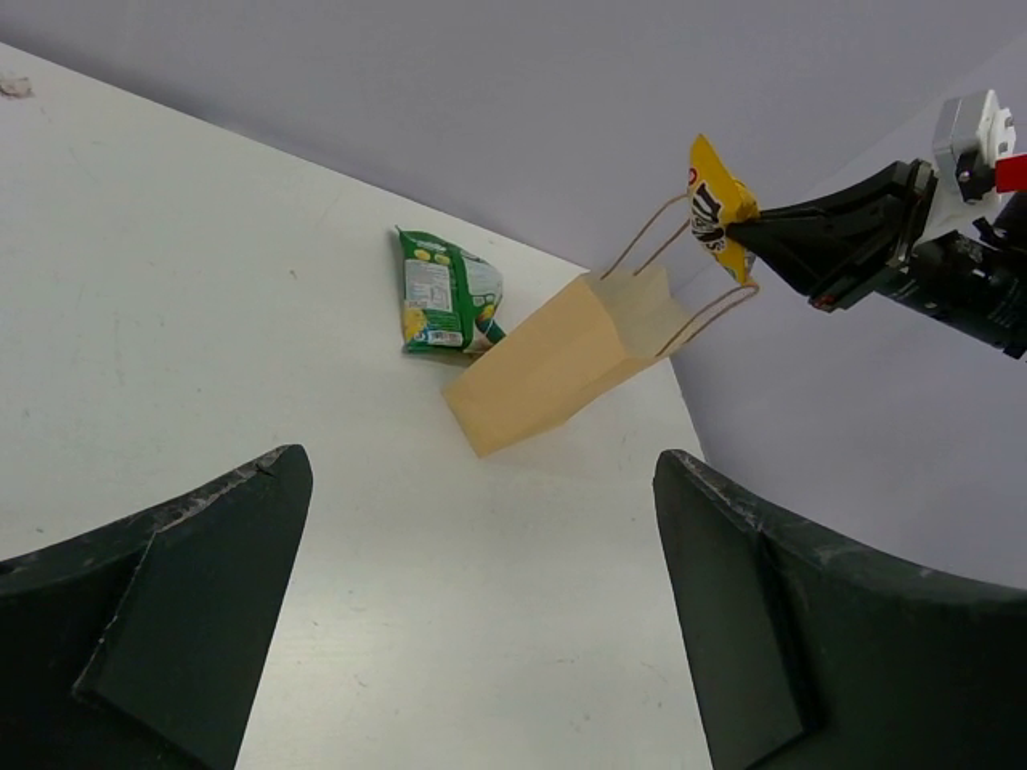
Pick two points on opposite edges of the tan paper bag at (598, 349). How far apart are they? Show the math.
Actual size ≈ 9.3 cm
Opposite edges: (557, 294), (622, 380)
Apparent size = sqrt((622 - 557)^2 + (380 - 294)^2) = 108 px
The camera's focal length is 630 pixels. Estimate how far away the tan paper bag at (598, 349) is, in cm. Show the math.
Depth = focal length * actual size / apparent size = 630 * 9.3 / 108 = 54.2 cm
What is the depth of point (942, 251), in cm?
40.7
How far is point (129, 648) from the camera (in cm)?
8.0
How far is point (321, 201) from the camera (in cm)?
68.0
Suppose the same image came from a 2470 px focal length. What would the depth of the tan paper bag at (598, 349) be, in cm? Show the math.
Depth = focal length * actual size / apparent size = 2470 * 9.3 / 108 = 212.7 cm
